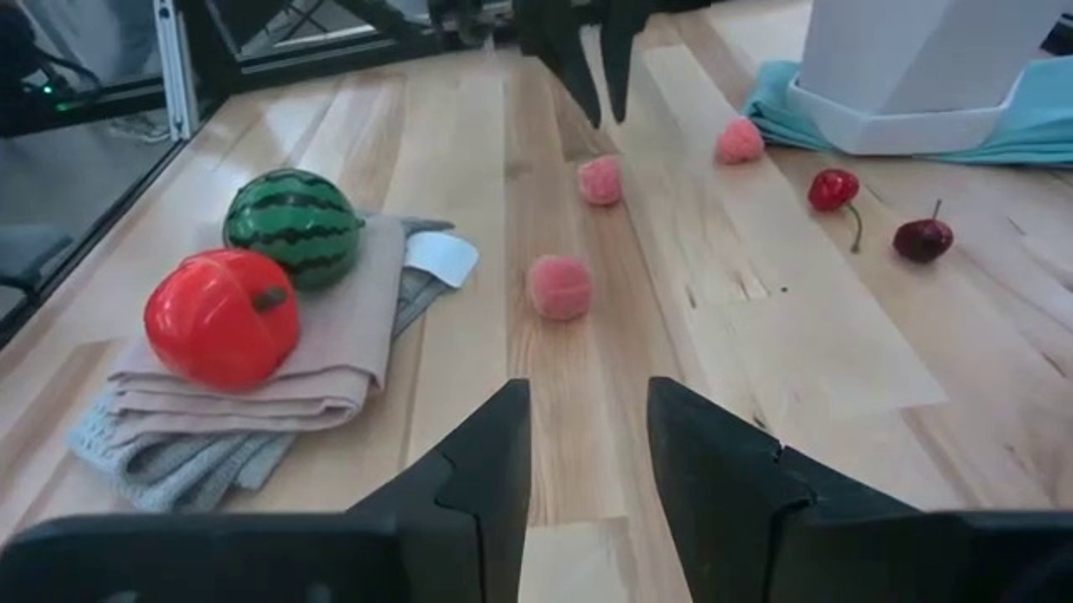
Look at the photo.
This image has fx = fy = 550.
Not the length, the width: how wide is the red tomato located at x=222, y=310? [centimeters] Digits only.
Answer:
5.9
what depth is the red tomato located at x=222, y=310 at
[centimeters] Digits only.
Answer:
21.4
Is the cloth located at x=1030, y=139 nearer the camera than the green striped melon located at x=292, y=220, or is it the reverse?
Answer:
green striped melon
